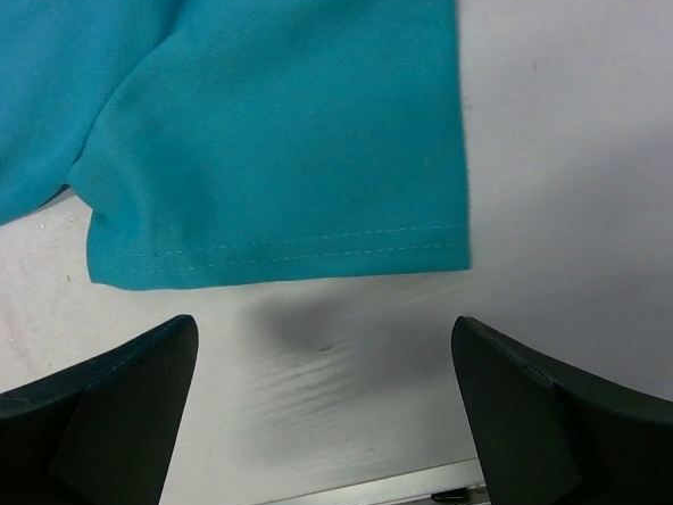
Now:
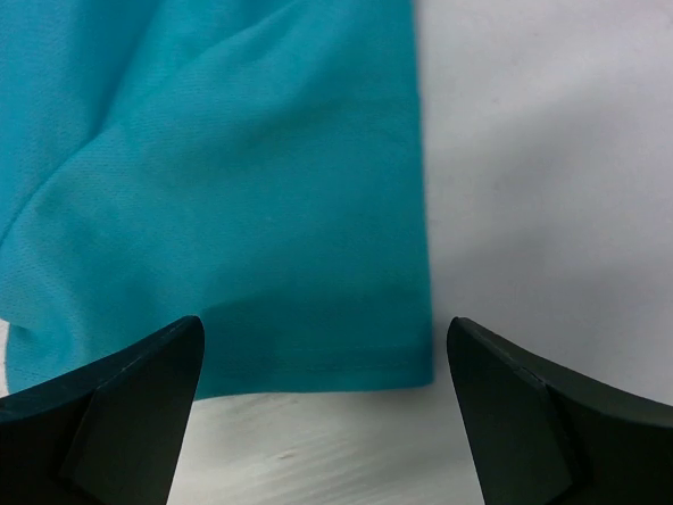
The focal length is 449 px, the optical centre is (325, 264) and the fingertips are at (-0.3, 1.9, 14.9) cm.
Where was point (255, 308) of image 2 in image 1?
[300, 196]
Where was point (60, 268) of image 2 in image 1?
[133, 156]
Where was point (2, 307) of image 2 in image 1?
[87, 192]
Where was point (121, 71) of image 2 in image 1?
out of view
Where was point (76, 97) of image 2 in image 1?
[151, 1]
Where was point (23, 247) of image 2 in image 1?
[105, 137]
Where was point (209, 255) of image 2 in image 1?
[260, 147]
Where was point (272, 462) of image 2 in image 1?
[311, 354]
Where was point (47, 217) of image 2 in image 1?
[124, 111]
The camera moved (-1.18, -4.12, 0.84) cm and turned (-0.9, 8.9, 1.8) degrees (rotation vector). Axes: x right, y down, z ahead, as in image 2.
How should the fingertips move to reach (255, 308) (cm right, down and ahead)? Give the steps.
Match in image 1: (300, 196)
Lens distortion: small
Without the rotation = (300, 196) rotated by (0.9, -8.9, -1.8) degrees = (226, 189)
Shift in y = 189 − 308 = -119 px
Pixels from centre = 189 − 264 = -75 px
Depth = (focal length × move down − pixels from centre × move ahead) ÷ shift = (449 × (-4.12) − (-75) × 0.84) ÷ (-119) = (-1849.88 − (-63)) ÷ (-119) = -1786.88 ÷ (-119) = 15.0 cm
Right of the camera = (x − centre x) × depth ÷ focal length = (255 − 325) × 15.0 ÷ 449 = -2.3 cm
Down from the camera = (y − centre y) × depth ÷ focal length = (308 − 264) × 15.0 ÷ 449 = 1.5 cm
Offset = (right, down, depth) − fingertips = (-2.3, 1.5, 15.0) − (-0.3, 1.9, 14.9) = (-2.0, -0.4, 0.1) cm
Is that point where the fingertips would close? maybe
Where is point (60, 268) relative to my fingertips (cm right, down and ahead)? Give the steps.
Match in image 1: (133, 156)
Lens distortion: small
Without the rotation = (133, 156) rotated by (0.9, -8.9, -1.8) degrees = (39, 147)
Shift in y = 147 − 268 = -121 px
Pixels from centre = 147 − 264 = -117 px
Depth = (focal length × move down − pixels from centre × move ahead) ÷ shift = (449 × (-4.12) − (-117) × 0.84) ÷ (-121) = (-1849.88 − (-98.28)) ÷ (-121) = -1751.6 ÷ (-121) = 14.5 cm
Right of the camera = (x − centre x) × depth ÷ focal length = (60 − 325) × 14.5 ÷ 449 = -8.6 cm
Down from the camera = (y − centre y) × depth ÷ focal length = (268 − 264) × 14.5 ÷ 449 = 0.1 cm
Offset = (right, down, depth) − fingertips = (-8.6, 0.1, 14.5) − (-0.3, 1.9, 14.9) = (-8.3, -1.8, -0.4) cm
Is that point where the fingertips would close? no
